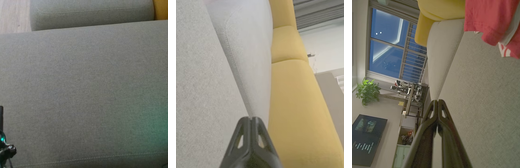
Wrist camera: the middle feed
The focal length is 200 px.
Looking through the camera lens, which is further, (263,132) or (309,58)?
(309,58)

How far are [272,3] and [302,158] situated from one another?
2375mm

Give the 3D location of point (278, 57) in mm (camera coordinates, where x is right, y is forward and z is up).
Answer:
(168, 1870, 241)

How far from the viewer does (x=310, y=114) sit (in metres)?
1.043

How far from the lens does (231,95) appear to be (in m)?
0.404

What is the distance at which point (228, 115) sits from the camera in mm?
352

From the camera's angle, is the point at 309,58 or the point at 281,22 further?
the point at 281,22

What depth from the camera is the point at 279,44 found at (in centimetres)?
217.5

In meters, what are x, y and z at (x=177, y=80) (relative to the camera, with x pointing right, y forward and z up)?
(-0.097, 0.226, 0.004)

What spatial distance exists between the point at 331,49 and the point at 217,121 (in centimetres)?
249.8

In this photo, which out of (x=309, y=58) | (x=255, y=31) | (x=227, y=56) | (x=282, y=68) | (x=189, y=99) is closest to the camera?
(x=189, y=99)

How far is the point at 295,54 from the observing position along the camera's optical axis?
1.852 metres

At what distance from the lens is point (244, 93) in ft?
2.295

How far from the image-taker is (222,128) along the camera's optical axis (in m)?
0.313

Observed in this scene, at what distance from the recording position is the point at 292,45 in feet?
6.788

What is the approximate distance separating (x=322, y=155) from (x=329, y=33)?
2665 mm

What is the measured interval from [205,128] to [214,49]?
167mm

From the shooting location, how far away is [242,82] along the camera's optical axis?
682 mm

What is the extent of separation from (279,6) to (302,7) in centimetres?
105.1

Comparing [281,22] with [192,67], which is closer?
[192,67]

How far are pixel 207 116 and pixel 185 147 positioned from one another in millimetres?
69

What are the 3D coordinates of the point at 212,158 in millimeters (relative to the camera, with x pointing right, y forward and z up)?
(-66, 258, -103)

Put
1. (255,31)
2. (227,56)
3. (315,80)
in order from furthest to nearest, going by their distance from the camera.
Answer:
1. (315,80)
2. (255,31)
3. (227,56)
